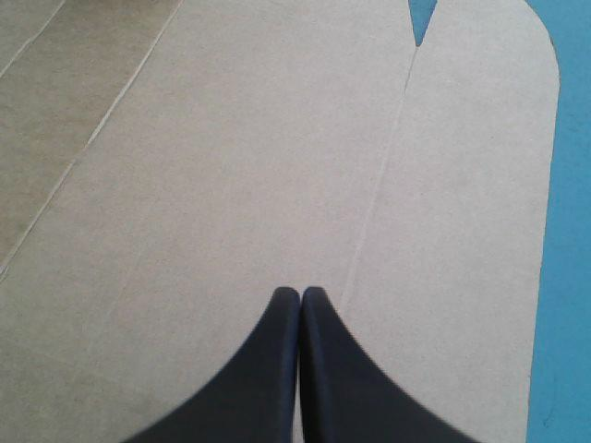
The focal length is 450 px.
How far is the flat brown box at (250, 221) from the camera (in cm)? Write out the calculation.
Physical size ≈ 30.1 cm
Opposite edges: (38, 221), (544, 221)
Size in pixels = 544 - 38 = 506 px
Depth = focal length · physical size / size in pixels = 450 · 30.1 / 506 = 26.8 cm
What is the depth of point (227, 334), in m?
0.244
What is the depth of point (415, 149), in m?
0.297
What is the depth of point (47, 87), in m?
0.323
